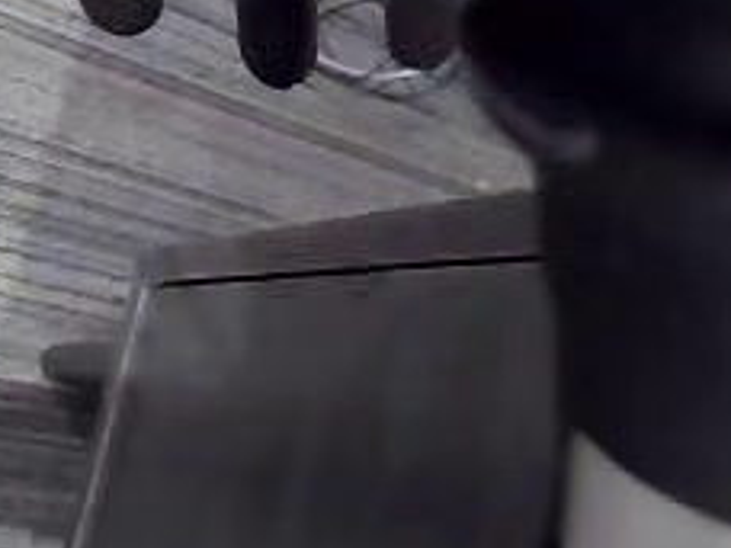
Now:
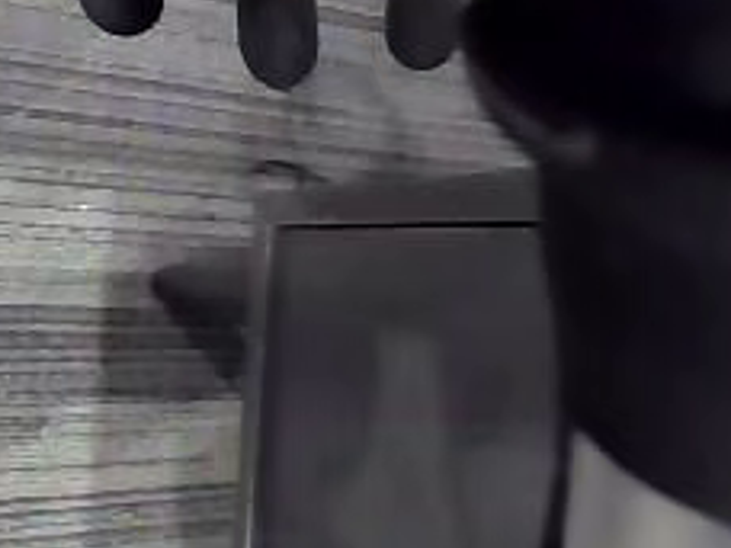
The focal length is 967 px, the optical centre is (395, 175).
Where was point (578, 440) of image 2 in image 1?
on the gripper
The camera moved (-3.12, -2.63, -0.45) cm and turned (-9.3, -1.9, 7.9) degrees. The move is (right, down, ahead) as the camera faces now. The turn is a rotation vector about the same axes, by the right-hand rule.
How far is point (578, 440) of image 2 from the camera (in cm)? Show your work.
In image 1: it moves with the camera, so can't triangulate
Depth by eye ≈ 9.1 cm
